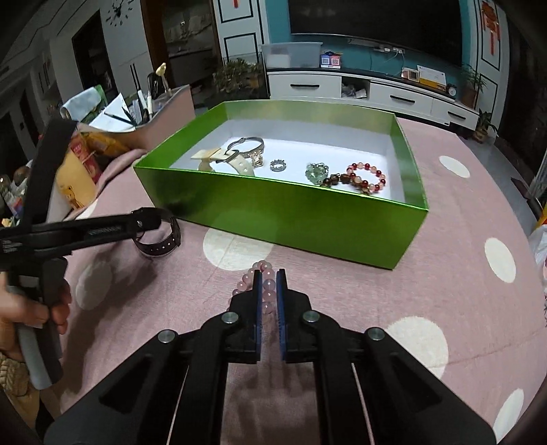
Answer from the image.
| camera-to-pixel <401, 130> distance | 18.9 cm |
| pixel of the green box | <291, 212> |
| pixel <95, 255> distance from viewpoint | 20.5 cm |
